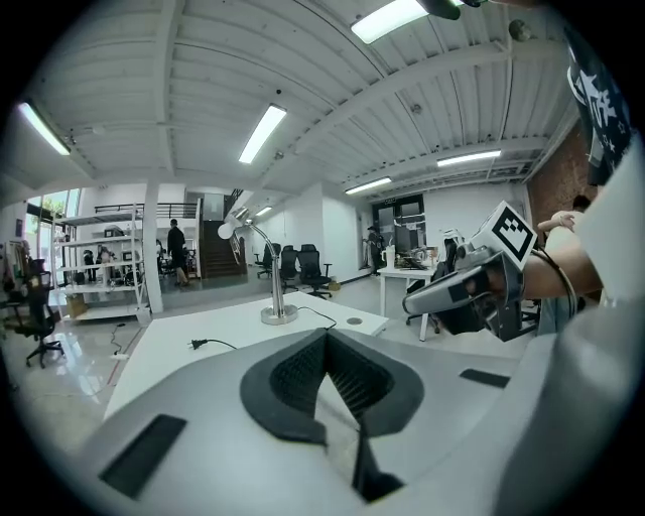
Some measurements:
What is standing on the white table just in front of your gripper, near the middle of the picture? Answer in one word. Lamp
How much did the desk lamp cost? I can't tell the lamp's price from this photo.
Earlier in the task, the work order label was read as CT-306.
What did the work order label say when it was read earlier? The work order label said CT-306.
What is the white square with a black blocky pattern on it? It's a fiducial marker, the kind used for visual tracking.
how far the silver gooseneck desk lamp at x=277, y=292 from the spot at x=345, y=202
Answer in m. Digits only. 4.19
distance camera the spot at x=360, y=300
Answer in m. Digits only. 3.00
